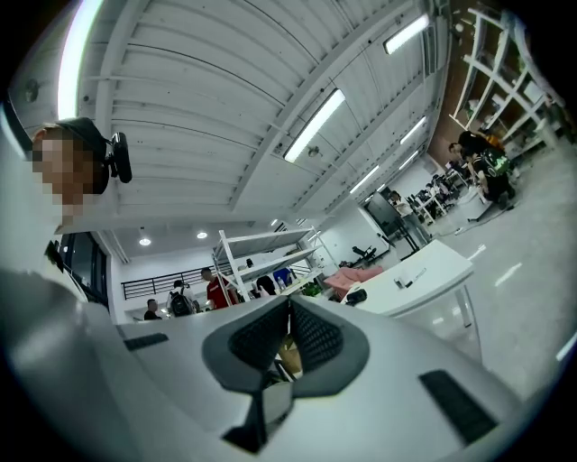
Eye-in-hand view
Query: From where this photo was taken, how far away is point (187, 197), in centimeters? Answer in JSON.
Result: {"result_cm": 183.0}
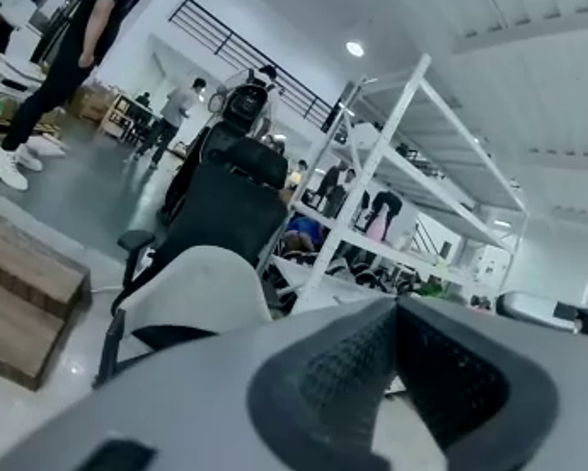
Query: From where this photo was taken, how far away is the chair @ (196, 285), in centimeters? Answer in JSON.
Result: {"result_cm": 84.8}
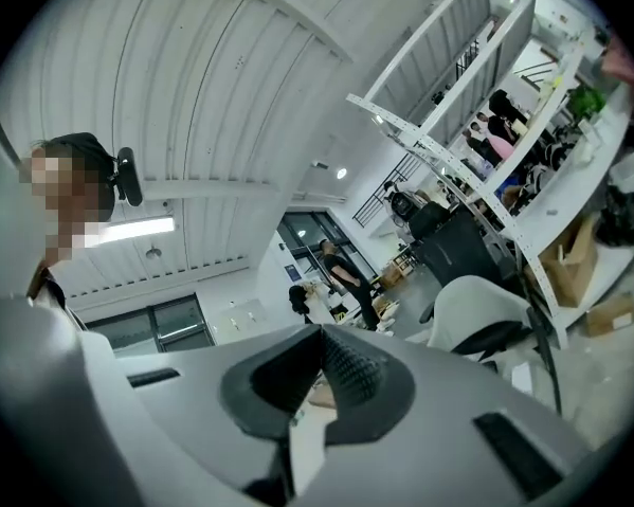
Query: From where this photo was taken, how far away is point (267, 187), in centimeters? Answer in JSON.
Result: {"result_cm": 204.2}
